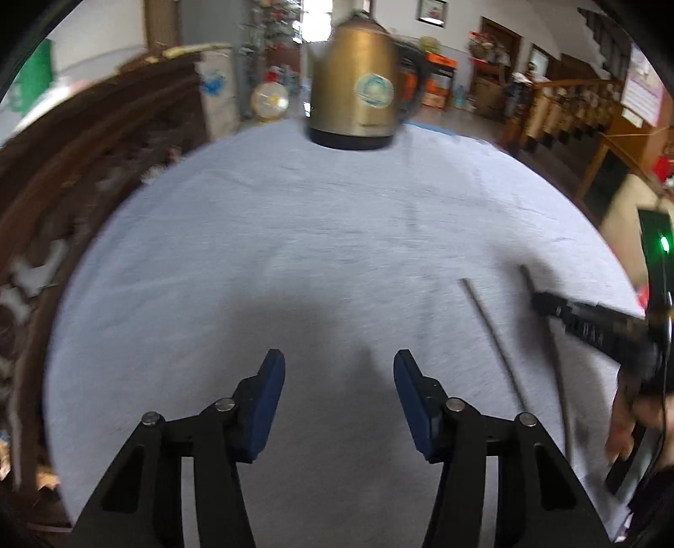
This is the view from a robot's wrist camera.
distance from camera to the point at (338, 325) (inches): 7.4
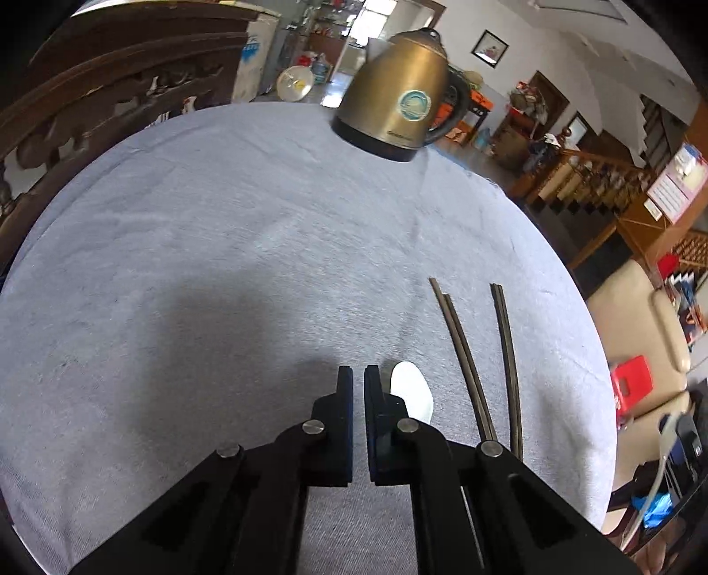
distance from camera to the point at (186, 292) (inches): 5.7
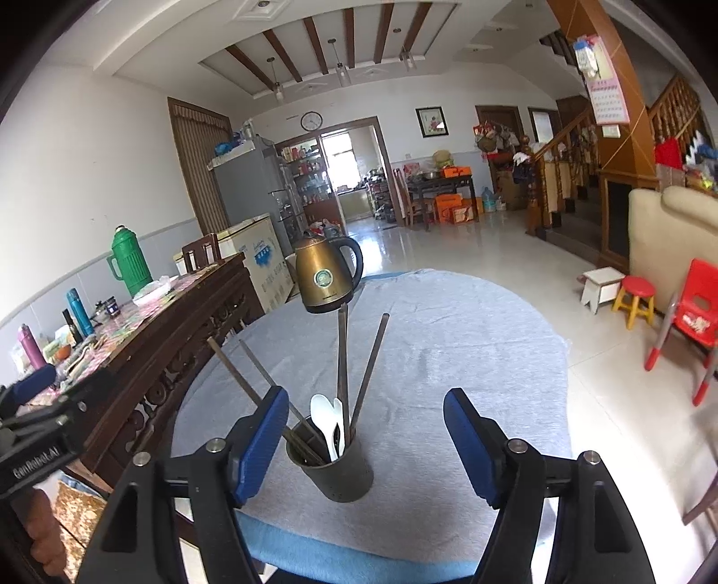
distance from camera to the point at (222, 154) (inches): 94.4
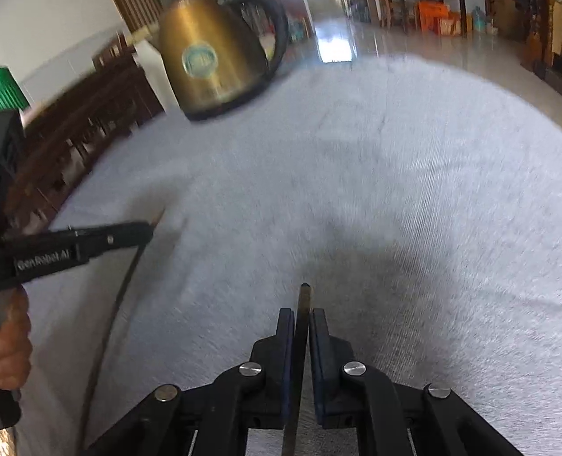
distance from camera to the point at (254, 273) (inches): 6.9
